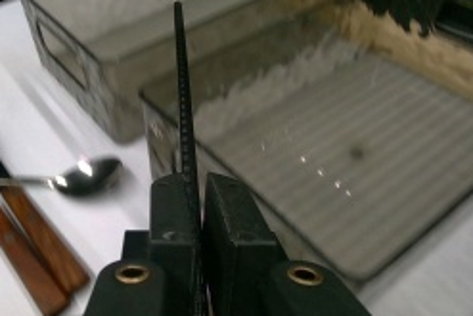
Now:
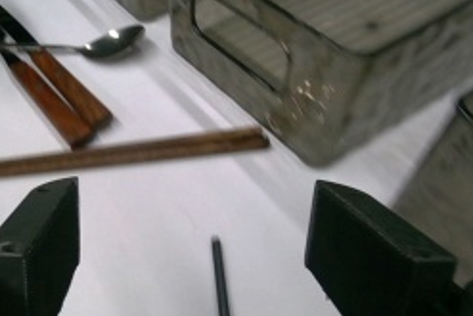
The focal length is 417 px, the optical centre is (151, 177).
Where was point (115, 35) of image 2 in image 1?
[89, 171]
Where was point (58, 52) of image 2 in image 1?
[30, 186]
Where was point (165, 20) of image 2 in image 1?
[143, 144]
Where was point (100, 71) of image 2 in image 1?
[75, 209]
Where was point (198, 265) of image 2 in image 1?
out of view
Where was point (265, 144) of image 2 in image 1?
hidden
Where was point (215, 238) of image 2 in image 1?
out of view
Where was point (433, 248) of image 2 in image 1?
on the gripper
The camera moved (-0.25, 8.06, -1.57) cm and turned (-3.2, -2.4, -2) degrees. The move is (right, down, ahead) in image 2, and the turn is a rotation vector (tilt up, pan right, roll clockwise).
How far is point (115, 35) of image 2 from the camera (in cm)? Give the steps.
Match in image 1: (89, 171)
Lens distortion: small
Corrected for the turn = (89, 171) rotated by (3.2, 2.4, 2) degrees = (107, 146)
Shift in y = 146 − 35 = 111 px
Pixels from centre = 146 − 177 = -31 px
Depth = (focal length × move down − pixels from centre × move ahead) / shift = (417 × 8.06 − (-31) × (-1.57)) / 111 = (3361.02 − 48.67) / 111 = 3312.35 / 111 = 29.8 cm
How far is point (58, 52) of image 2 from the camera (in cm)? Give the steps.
Match in image 1: (30, 186)
Lens distortion: small
Corrected for the turn = (30, 186) rotated by (3.2, 2.4, 2) degrees = (49, 159)
Shift in y = 159 − 52 = 107 px
Pixels from centre = 159 − 177 = -18 px
Depth = (focal length × move down − pixels from centre × move ahead) / shift = (417 × 8.06 − (-18) × (-1.57)) / 107 = (3361.02 − 28.26) / 107 = 3332.76 / 107 = 31.1 cm
